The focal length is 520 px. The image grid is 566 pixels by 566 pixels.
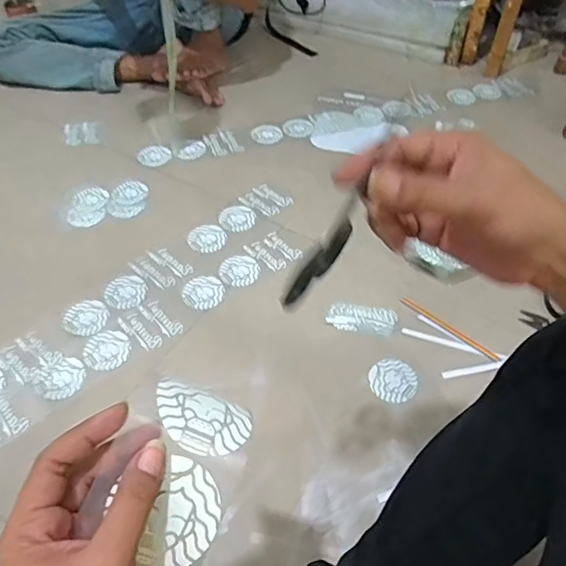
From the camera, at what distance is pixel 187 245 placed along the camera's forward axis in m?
0.901

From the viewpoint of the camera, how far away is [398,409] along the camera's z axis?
0.703 m

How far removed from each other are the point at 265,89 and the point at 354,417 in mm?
827

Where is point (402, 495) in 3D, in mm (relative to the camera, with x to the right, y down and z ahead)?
(116, 204, 497)

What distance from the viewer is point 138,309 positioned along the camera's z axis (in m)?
0.805

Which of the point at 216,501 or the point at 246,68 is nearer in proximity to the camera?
the point at 216,501

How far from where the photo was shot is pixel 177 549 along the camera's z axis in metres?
0.313

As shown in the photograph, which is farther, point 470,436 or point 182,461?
point 470,436

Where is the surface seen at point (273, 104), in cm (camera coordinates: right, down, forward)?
(-2.2, -40.3, 116.7)

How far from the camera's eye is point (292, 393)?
2.338ft

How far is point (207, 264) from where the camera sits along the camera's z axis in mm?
874

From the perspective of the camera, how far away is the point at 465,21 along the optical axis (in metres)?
1.189

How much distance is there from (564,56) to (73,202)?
1145mm

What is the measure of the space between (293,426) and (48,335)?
39.2cm

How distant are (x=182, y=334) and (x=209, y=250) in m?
0.180

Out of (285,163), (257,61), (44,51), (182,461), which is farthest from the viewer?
(257,61)

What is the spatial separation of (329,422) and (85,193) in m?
0.631

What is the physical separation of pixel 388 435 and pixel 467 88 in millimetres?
904

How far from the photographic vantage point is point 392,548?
0.480m

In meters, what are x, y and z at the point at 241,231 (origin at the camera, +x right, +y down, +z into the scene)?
(-0.075, -0.093, 0.922)

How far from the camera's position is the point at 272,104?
116.6cm

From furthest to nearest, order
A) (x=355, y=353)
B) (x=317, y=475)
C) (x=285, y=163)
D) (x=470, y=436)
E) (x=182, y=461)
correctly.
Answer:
(x=285, y=163)
(x=355, y=353)
(x=317, y=475)
(x=470, y=436)
(x=182, y=461)

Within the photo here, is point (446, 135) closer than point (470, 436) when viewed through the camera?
Yes
